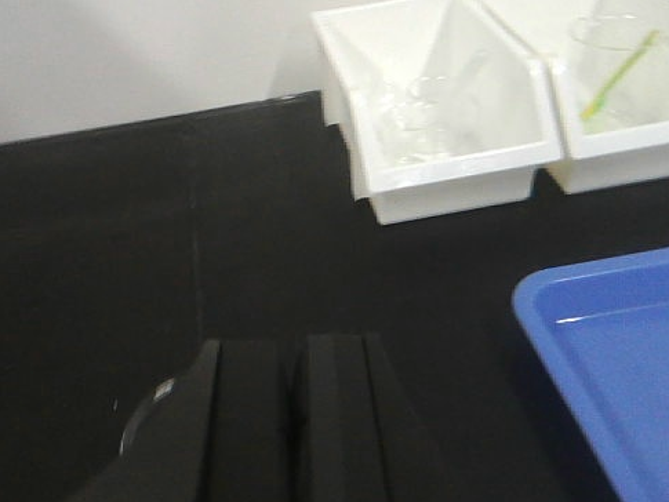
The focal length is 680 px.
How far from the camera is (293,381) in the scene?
105 millimetres

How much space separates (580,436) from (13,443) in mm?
357

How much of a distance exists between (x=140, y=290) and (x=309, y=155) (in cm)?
22.6

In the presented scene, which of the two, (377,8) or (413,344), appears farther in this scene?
(377,8)

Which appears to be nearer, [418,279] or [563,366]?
[563,366]

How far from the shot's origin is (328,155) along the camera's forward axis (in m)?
0.674

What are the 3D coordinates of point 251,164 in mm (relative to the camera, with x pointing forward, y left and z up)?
(673, 82, 86)

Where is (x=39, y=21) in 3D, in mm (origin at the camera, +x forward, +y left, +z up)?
(671, 301, 235)

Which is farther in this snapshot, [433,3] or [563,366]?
[433,3]

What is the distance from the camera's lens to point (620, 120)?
25.97 inches

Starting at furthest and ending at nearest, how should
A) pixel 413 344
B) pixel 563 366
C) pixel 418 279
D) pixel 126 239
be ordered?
1. pixel 126 239
2. pixel 418 279
3. pixel 413 344
4. pixel 563 366

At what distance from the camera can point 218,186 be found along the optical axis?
65.1cm

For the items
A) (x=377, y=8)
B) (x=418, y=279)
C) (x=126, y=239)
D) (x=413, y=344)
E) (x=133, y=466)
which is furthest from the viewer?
(x=377, y=8)

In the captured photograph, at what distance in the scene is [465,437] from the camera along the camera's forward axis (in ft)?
1.397

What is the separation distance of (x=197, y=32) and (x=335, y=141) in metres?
0.192

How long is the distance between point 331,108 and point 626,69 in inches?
10.91

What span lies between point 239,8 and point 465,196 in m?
0.324

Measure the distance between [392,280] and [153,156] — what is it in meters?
0.315

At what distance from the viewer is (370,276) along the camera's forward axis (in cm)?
53.8

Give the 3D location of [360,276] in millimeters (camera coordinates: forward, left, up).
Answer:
(538, -21, -20)

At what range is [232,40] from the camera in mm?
724

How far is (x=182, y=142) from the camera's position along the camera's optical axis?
28.29 inches

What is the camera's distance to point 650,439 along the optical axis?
0.415m
